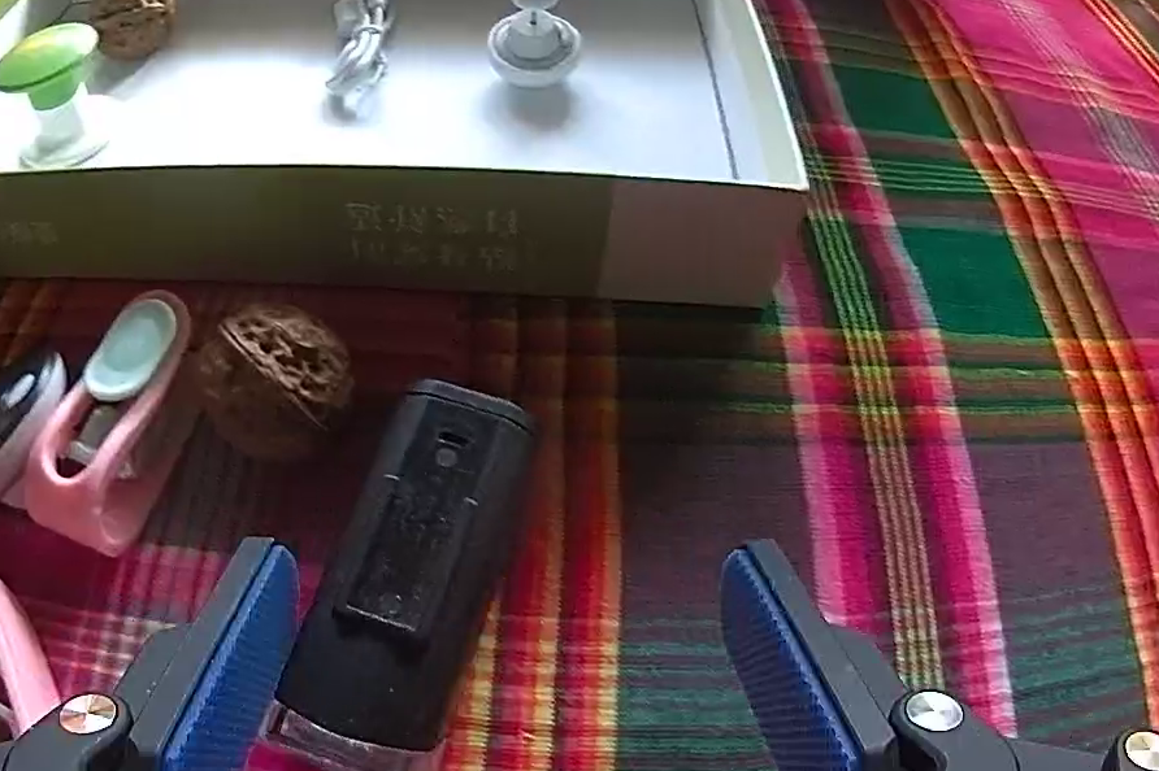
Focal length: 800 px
**Question:** the move from the box at (300, 247) to the black case at (409, 570) in camera left/right, up/down, forward/back? (in mm)
**Answer:** right 28 / down 53 / back 47

**Question:** Looking through the camera, how would the walnut at (276, 380) have to move, left/right, up/down and forward/back, to end up at the black case at (409, 570)? (in mm)
**Answer:** right 25 / down 27 / back 19

**Question:** Is the black case at (409, 570) narrow enough to go between the gripper's fingers at their full opening of 11mm? True or false?
**Answer:** False.

